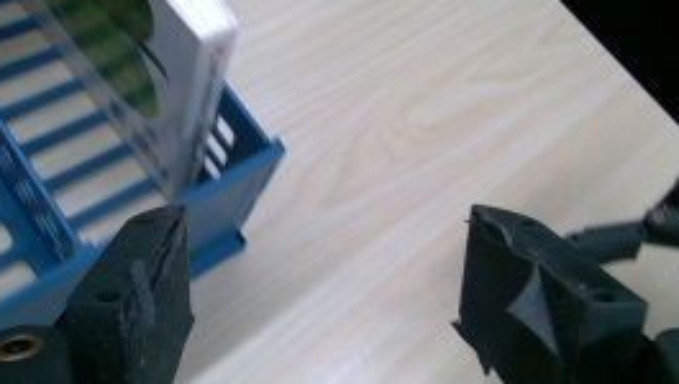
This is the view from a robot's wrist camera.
Input: What's the camera-distance offset of the spot at pixel column 385, row 3 beyond the spot at pixel column 280, row 203?
Output: Approximately 9.9 cm.
Input: Am I right that the spot at pixel column 390, row 29 is closer to the camera than the white-edged book near column 124, row 29, or not?
Output: No
Input: Which is nearer to the camera, would you say: the spot at pixel column 303, row 254 or the spot at pixel column 559, row 218?
Output: The spot at pixel column 303, row 254 is closest.
Input: Compute the depth of the spot at pixel column 593, row 241 in camera coordinates.
Output: Around 26.6 cm.
Input: How far is the spot at pixel column 311, row 313 from where the picture was taken?
Output: That's 29.1 cm.
Input: For the log: distance between the white-edged book near column 124, row 29 and the spot at pixel column 559, row 218?
Output: I get 29.3 cm.
